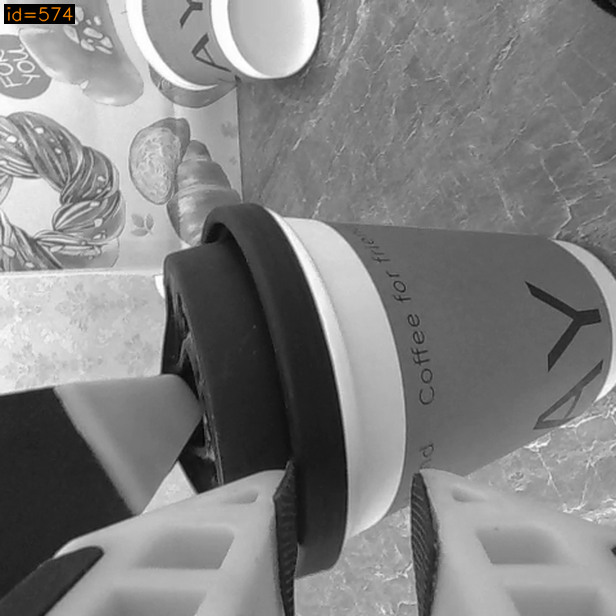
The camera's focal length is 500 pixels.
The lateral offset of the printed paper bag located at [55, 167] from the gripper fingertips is 20 centimeters to the left.
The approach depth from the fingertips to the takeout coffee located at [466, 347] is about 3 centimeters.
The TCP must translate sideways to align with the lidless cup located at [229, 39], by 7 centimeters to the left.
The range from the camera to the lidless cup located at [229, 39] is 27 centimeters.
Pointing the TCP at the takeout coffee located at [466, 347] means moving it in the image up.
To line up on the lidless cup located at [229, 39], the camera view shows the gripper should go up.
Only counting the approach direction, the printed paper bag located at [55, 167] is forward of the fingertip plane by 27 centimeters.
